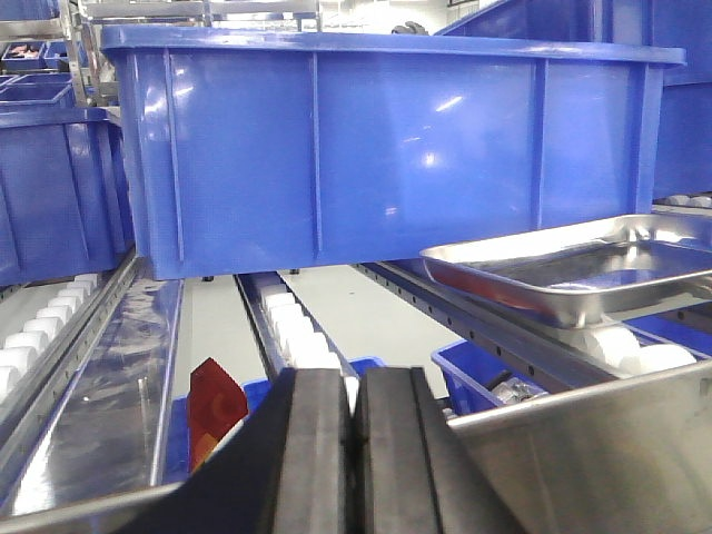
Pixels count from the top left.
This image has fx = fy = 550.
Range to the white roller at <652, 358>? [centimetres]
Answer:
Looks like 27.3 centimetres.
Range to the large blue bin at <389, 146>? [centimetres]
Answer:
Looks like 42.9 centimetres.
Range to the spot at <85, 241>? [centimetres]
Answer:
Looks like 58.1 centimetres.
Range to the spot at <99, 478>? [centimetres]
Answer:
Looks like 18.9 centimetres.
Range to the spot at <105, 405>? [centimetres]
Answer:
Looks like 24.3 centimetres.
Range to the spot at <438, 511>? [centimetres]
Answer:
Looks like 6.8 centimetres.
